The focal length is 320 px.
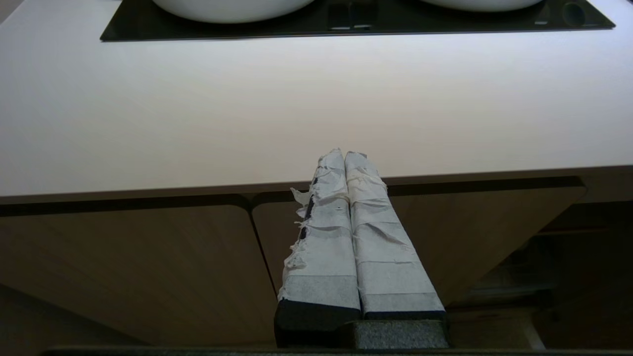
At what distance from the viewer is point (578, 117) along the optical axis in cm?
40.6

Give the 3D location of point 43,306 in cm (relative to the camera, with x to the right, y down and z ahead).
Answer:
(-53.7, 24.7, 63.1)

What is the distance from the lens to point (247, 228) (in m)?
0.403

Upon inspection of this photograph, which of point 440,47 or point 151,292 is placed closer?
point 440,47

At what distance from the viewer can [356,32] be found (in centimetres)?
50.2

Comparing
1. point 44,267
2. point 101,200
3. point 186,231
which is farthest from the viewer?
point 44,267

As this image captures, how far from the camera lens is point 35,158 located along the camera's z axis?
1.137 feet

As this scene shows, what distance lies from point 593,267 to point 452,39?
0.735 meters

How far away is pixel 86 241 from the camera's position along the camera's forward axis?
400 millimetres

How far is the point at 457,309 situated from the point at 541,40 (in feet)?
2.767

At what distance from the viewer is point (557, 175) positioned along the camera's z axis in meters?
0.365

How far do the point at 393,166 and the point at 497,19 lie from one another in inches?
15.04

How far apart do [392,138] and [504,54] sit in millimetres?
263

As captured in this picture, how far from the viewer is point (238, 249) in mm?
454

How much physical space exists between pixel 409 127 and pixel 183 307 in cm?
57.8

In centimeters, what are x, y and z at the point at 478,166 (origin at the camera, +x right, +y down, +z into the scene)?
(17.9, -1.7, 35.5)

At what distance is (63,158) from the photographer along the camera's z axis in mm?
348

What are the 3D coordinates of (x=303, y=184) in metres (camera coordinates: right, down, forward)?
(-0.013, 0.002, 0.340)

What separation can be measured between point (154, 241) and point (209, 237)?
0.070 meters

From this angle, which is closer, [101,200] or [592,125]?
[101,200]

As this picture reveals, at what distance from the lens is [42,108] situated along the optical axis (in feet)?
1.289

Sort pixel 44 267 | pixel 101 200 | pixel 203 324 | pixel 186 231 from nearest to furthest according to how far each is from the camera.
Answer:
pixel 101 200 < pixel 186 231 < pixel 44 267 < pixel 203 324
